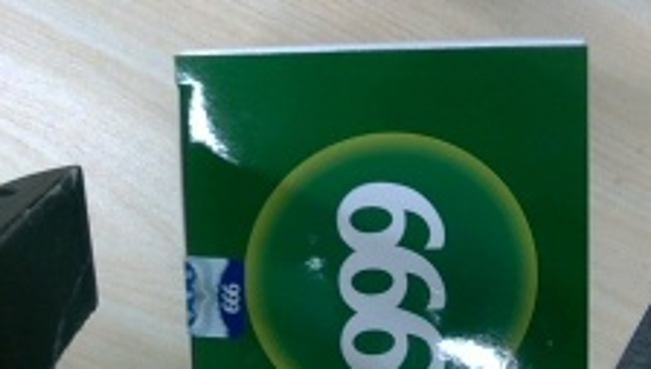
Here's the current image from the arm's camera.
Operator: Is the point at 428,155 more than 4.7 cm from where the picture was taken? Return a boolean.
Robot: True
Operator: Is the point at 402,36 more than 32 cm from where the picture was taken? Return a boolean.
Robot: False
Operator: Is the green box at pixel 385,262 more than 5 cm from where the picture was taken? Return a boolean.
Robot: True
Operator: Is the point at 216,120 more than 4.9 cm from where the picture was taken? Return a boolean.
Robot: True
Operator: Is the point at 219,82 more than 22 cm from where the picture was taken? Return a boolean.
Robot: False
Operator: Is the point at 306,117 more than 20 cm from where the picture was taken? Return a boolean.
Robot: False
